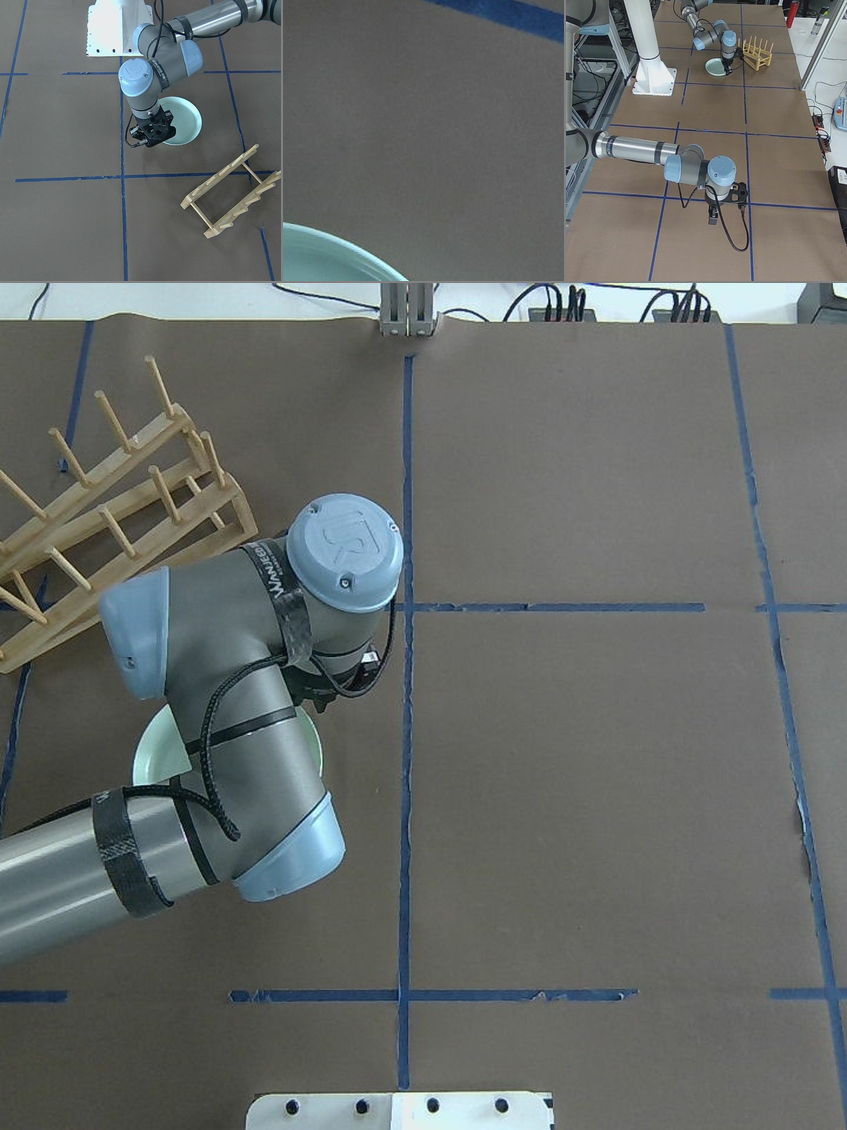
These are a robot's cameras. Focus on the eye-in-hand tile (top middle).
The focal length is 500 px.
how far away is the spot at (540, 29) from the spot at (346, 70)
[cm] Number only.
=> 7
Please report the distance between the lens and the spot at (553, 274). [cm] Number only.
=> 16
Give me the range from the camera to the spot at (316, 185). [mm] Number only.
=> 192
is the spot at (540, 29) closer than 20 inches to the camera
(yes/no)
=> Yes.
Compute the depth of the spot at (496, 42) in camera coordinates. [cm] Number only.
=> 18
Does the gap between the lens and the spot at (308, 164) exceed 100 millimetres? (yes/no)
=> Yes.
